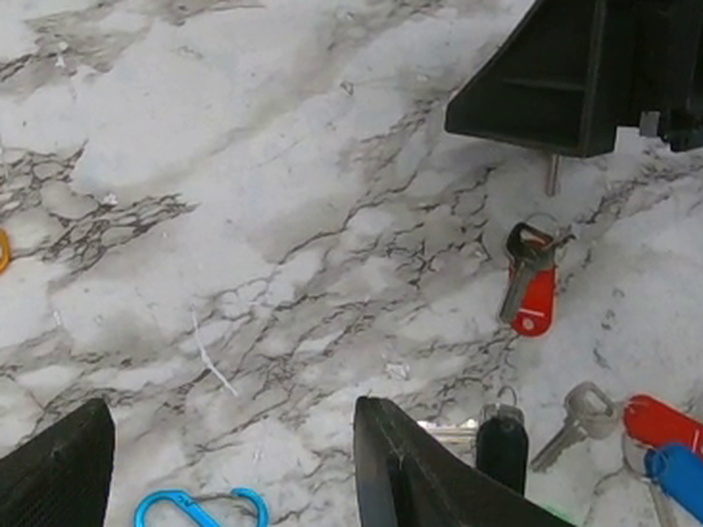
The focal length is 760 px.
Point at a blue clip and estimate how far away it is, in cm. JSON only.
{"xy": [244, 495], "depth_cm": 30.2}
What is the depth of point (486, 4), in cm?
40.7
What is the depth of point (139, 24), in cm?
36.7
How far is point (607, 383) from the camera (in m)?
0.346
